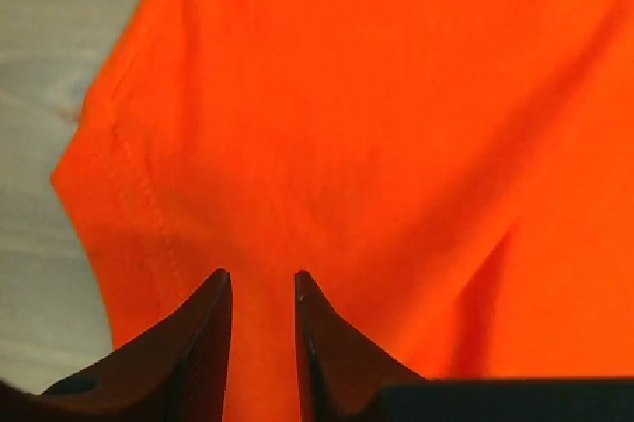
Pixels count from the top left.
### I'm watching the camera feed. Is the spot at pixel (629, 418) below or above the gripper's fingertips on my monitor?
Below

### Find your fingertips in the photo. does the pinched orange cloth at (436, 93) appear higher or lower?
Higher

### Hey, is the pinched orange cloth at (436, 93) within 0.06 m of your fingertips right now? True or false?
False

